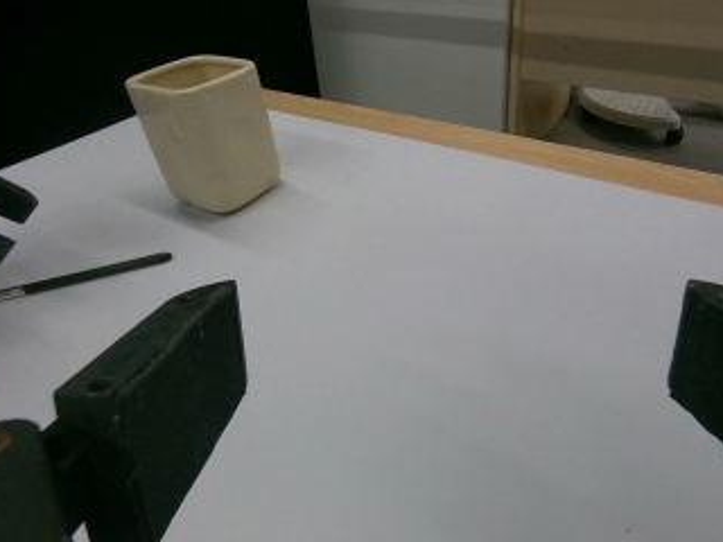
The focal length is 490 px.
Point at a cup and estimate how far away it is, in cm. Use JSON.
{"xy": [195, 95], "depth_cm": 34.8}
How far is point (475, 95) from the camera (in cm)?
157.6
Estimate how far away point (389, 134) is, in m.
0.566
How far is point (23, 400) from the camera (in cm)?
27.4
